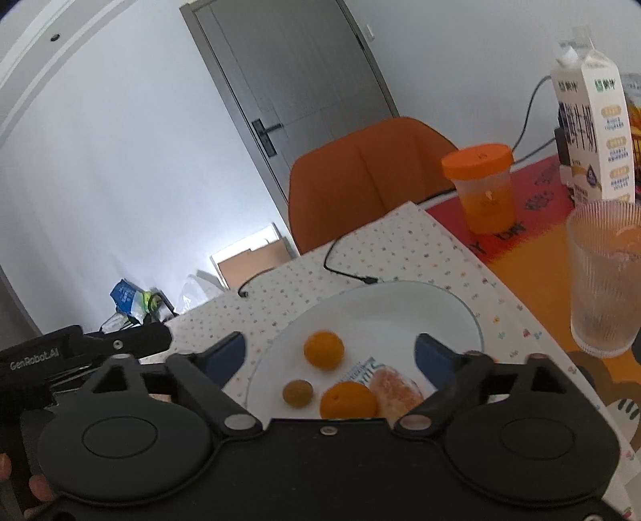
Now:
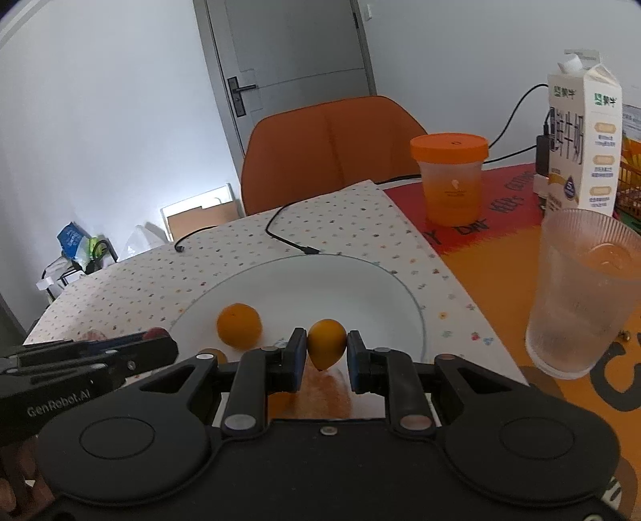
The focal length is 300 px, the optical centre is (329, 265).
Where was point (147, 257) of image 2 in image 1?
[212, 306]
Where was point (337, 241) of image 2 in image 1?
[392, 266]
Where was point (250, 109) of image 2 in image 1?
[280, 147]
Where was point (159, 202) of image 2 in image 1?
[207, 250]
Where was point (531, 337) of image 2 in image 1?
[575, 325]
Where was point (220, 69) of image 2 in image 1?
[242, 113]
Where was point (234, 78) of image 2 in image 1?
[258, 120]
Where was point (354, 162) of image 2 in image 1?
[392, 185]
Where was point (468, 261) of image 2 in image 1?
[512, 265]
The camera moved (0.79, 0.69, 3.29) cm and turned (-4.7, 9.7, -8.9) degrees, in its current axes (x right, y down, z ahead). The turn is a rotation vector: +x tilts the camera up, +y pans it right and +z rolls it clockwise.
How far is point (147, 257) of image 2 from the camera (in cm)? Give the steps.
Same point in image 1: (212, 306)
Lens distortion: too large to triangulate
Depth by eye ≈ 48.1 cm
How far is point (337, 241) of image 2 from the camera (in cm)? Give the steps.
Same point in image 1: (392, 266)
Lens distortion: small
Without the rotation = (392, 266) rotated by (4.7, -9.7, 8.9) degrees = (342, 247)
Shift in y = 247 - 241 = 6 px, too small to triangulate
Depth by eye ≈ 37.7 cm
